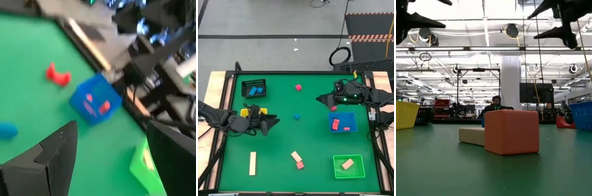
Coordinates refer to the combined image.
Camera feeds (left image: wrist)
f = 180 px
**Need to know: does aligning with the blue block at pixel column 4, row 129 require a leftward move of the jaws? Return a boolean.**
true

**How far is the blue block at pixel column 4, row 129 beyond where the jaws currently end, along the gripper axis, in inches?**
around 6.0in

